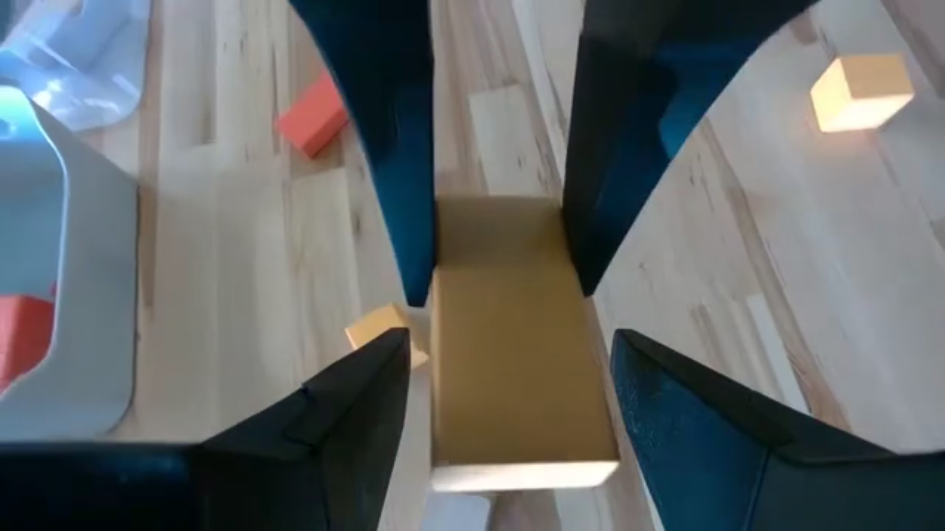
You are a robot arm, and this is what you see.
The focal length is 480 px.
hmm, the orange cube at column 27, row 314... left of my hand or right? Reply in plain English. Left!
Current distance from fingertips to the pale wooden cube at column 861, row 90? Round it. Reply in plain English. It's 10 inches.
how far ahead of the gripper tips is the orange cube at column 27, row 314 along its axis
Round it. Reply in plain English. 6 inches from the fingertips.
